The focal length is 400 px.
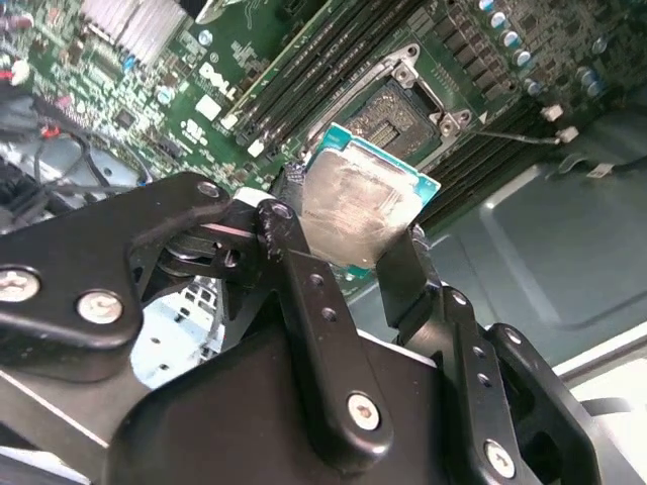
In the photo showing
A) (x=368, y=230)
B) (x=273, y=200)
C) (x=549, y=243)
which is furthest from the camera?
(x=549, y=243)

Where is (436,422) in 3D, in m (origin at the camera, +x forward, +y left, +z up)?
(0.076, -0.022, -0.035)

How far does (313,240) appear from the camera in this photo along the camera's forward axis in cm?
15.3

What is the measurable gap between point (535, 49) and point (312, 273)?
234 millimetres

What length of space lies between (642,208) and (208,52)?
0.849ft

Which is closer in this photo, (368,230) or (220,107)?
(368,230)

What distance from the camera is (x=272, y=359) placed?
7.2cm

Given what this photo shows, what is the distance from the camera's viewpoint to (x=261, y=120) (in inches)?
10.29

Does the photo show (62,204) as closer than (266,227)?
No

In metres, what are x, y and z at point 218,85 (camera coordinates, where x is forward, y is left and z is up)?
(0.254, 0.065, 0.099)

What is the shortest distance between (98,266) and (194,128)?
223 mm

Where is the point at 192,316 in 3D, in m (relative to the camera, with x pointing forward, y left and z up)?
(0.259, 0.083, -0.049)

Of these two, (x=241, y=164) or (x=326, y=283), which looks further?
(x=241, y=164)

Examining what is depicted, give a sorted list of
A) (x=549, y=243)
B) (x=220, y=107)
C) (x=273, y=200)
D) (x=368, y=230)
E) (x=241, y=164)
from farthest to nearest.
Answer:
(x=241, y=164) > (x=220, y=107) > (x=549, y=243) > (x=368, y=230) > (x=273, y=200)

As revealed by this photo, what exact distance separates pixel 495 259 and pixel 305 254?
0.199 m

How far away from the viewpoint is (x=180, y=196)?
0.314 feet

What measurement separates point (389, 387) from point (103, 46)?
0.864 feet

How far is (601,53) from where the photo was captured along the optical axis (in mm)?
240

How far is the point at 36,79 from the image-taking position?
0.252m

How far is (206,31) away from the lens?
0.236 metres

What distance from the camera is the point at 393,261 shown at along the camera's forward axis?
146 mm

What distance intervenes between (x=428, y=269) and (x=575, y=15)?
20.4cm

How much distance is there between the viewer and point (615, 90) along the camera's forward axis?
25.2 centimetres
